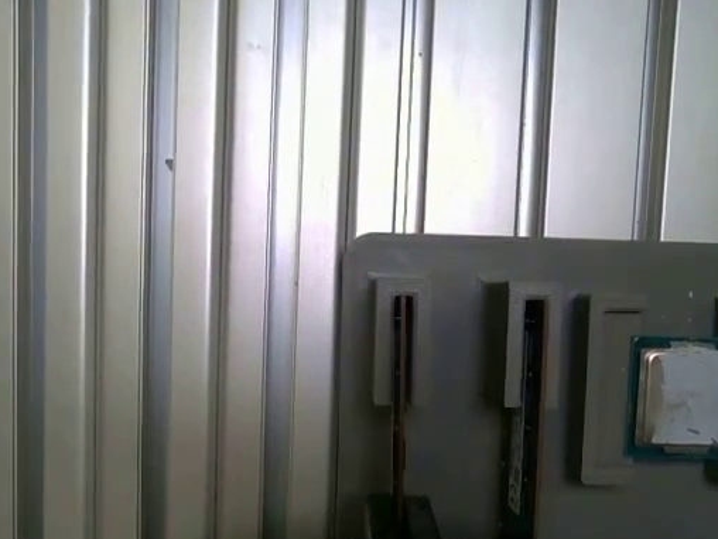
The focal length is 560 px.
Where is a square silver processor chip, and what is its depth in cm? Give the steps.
Pixel: (690, 382)
Edges: (687, 450), (693, 342)
Size in pixels = sqrt((693 - 687)**2 + (450 - 342)**2) = 108 px
True size ~ 3.2 cm
Depth = focal length * true size / size in pixels = 560 * 3.2 / 108 = 16.6 cm
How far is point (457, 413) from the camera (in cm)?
16.9
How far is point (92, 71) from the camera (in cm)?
17.0
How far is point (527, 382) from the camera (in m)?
0.16
